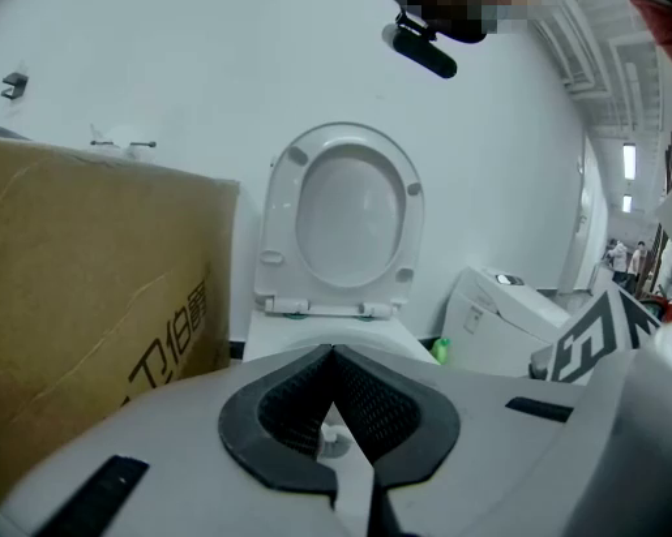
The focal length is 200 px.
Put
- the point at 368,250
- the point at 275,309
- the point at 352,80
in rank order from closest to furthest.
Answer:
the point at 275,309, the point at 368,250, the point at 352,80

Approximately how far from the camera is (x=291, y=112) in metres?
0.478

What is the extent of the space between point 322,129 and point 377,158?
13.0 centimetres

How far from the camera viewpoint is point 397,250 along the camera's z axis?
432 mm

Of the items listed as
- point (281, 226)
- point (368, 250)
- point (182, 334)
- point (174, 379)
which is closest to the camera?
point (174, 379)

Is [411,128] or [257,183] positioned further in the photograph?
[411,128]

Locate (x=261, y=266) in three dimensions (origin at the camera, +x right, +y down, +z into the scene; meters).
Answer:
(-0.139, -0.002, 0.354)

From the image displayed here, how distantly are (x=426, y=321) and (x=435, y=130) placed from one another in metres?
0.844

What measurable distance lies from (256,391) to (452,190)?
35.63 inches

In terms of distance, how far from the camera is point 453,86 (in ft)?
1.844

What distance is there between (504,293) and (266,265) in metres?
0.775

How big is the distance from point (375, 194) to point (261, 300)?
1.064ft

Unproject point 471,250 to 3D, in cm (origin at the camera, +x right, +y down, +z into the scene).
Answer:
(65.4, -7.4, 85.3)

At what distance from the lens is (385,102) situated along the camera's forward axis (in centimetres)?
53.4

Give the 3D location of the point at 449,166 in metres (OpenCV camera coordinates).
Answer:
(0.465, -0.404, 0.678)

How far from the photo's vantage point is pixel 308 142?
0.331 meters

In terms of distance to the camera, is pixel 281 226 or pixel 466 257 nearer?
pixel 281 226

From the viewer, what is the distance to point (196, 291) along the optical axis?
1.015ft

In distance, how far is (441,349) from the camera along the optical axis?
2.503 feet

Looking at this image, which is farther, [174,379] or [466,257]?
[466,257]

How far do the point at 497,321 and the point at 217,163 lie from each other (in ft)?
3.496

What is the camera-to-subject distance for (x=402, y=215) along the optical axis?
1.408 ft

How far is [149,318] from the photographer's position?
0.166m
